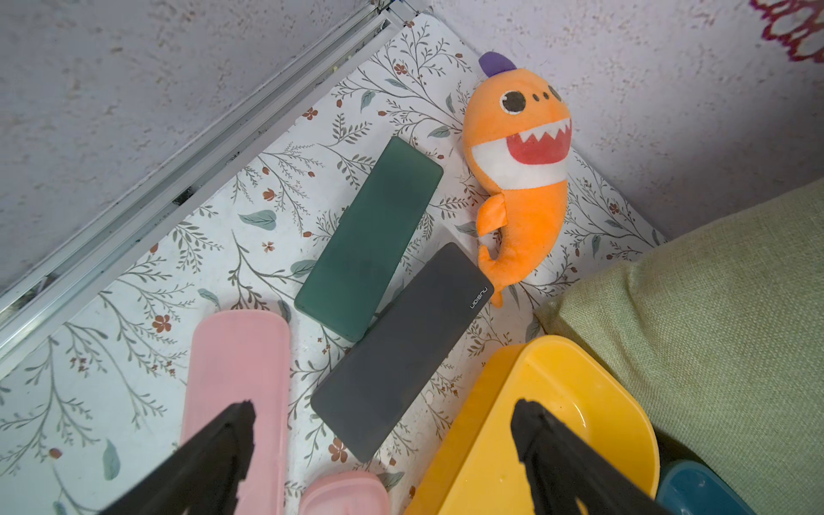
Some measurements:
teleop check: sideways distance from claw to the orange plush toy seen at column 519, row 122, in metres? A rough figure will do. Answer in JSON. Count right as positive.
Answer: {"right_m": 0.12}
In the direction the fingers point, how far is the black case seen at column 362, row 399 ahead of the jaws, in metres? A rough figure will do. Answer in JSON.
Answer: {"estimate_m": 0.10}
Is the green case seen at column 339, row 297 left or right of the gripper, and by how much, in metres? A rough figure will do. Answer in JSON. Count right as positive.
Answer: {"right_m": -0.05}
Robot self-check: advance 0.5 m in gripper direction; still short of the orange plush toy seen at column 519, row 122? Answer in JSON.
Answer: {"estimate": false}
